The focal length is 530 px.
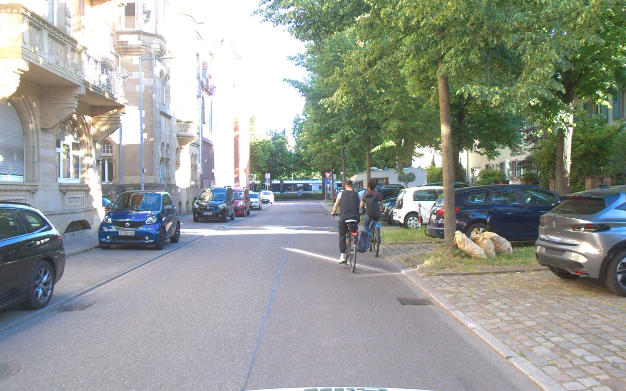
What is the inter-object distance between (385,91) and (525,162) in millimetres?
14064

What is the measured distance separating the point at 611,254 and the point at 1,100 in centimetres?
1209

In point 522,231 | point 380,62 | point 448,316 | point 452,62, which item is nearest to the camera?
point 448,316

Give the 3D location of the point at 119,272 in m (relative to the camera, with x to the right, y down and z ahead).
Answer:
(-3.98, 1.52, 10.54)

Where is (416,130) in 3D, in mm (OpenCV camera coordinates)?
(4544, -2710, 24353)

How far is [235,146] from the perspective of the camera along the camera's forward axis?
61541mm

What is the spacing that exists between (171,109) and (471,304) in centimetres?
2517

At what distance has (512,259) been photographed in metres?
10.3

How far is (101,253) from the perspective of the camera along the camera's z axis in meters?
13.4

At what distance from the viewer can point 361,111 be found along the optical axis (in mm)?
24170

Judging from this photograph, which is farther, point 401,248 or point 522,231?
point 401,248

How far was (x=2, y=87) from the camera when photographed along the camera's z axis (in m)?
11.5

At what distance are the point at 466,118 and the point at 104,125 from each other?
1955 cm

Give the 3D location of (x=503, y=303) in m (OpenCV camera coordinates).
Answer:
(2.46, 1.40, 6.97)

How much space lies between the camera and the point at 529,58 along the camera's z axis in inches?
286

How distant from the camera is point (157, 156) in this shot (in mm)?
26341

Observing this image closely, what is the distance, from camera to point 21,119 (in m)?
13.9

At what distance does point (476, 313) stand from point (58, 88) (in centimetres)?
1276

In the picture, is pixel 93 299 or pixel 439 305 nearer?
pixel 439 305

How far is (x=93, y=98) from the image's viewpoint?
1633 centimetres

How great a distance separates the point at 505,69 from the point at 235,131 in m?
53.2

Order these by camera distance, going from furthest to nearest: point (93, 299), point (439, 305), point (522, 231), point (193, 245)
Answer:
1. point (193, 245)
2. point (522, 231)
3. point (93, 299)
4. point (439, 305)

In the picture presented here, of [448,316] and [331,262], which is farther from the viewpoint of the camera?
[331,262]
